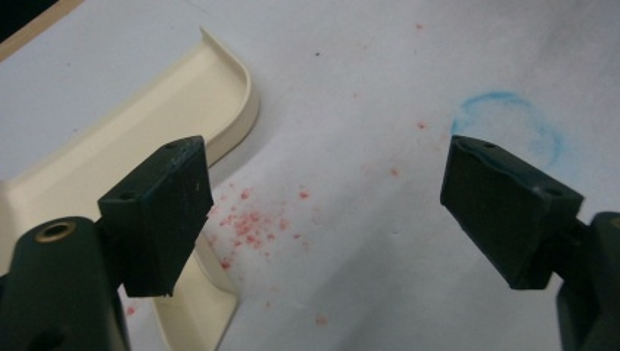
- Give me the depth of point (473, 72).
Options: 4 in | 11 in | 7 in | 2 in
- 7 in
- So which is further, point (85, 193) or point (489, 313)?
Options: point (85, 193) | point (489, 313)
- point (85, 193)
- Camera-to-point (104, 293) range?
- 2 in
